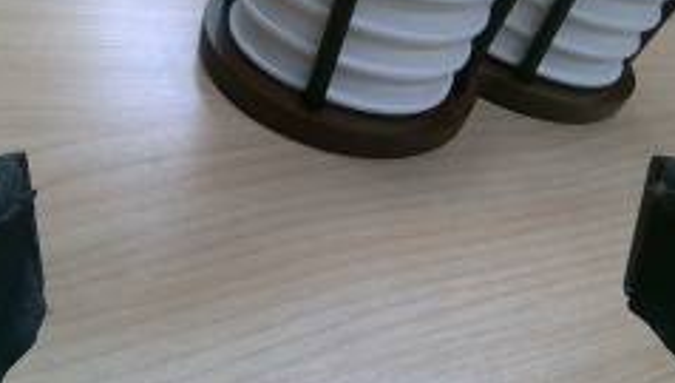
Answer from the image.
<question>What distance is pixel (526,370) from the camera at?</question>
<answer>about 16.8 centimetres</answer>
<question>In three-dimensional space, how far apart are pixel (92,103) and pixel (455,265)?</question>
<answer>about 12.3 centimetres</answer>
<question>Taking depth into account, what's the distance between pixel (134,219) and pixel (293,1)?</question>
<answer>about 8.0 centimetres</answer>
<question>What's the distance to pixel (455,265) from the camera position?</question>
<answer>about 18.7 centimetres</answer>
